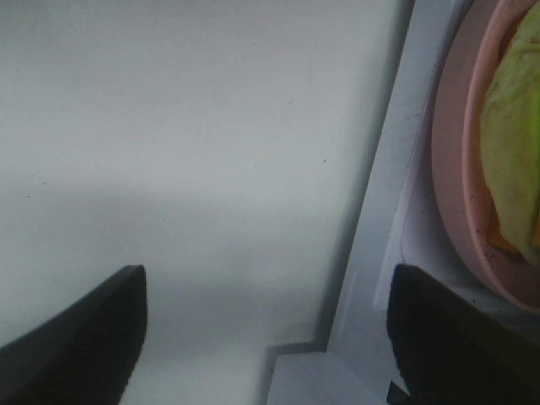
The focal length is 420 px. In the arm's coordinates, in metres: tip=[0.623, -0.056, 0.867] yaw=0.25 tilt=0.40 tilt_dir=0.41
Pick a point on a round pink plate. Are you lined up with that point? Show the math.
Round pink plate: at (486, 31)
Where the gripper would land: (178, 184)
Offset right in the image ≈ 0.127 m
Offset up in the image ≈ 0.077 m
Image right, in the arm's axes = (cos(yaw), sin(yaw)) = (cos(0.25), sin(0.25)) = (0.969, 0.247)
Image up, in the arm's axes = (-sin(yaw), cos(yaw)) = (-0.247, 0.969)
Move = offset right · image right + offset up · image up = 0.127 · (0.969, 0.247) + 0.077 · (-0.247, 0.969) = (0.104, 0.106) m
Target = tip + move = (0.623, -0.056) + (0.104, 0.106) = (0.727, 0.050) m
Distance to move = √(0.104² + 0.106²) = 0.148 m
Lined up (within 0.02 m)? 0.148 ≥ 0.02, so no
